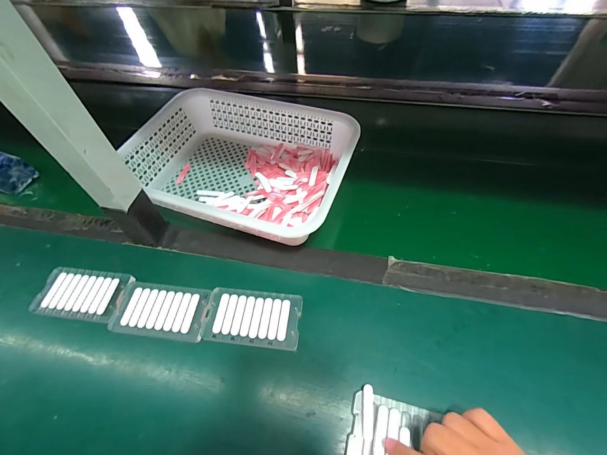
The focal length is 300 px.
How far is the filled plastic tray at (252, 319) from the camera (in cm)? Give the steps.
Edges: (206, 312), (298, 323)
Actual span ≈ 12.1 cm
Span in pixels = √((298 − 206)² + (323 − 312)²) = 93 px
Distance from the camera = focal length × actual span ÷ span in pixels = 300 × 12.1 ÷ 93 = 39.0 cm
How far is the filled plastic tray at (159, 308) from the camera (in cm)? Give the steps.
Edges: (117, 306), (204, 318)
Actual span ≈ 11.8 cm
Span in pixels = √((204 − 117)² + (318 − 306)²) = 88 px
Distance from the camera = focal length × actual span ÷ span in pixels = 300 × 11.8 ÷ 88 = 40.2 cm
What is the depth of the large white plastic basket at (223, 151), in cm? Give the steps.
Edges: (119, 148), (329, 210)
Actual span ≈ 37.7 cm
Span in pixels = √((329 − 119)² + (210 − 148)²) = 219 px
Distance from the camera = focal length × actual span ÷ span in pixels = 300 × 37.7 ÷ 219 = 51.6 cm
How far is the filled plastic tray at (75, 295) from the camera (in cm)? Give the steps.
Edges: (29, 309), (134, 279)
Actual span ≈ 15.3 cm
Span in pixels = √((134 − 29)² + (309 − 279)²) = 109 px
Distance from the camera = focal length × actual span ÷ span in pixels = 300 × 15.3 ÷ 109 = 42.1 cm
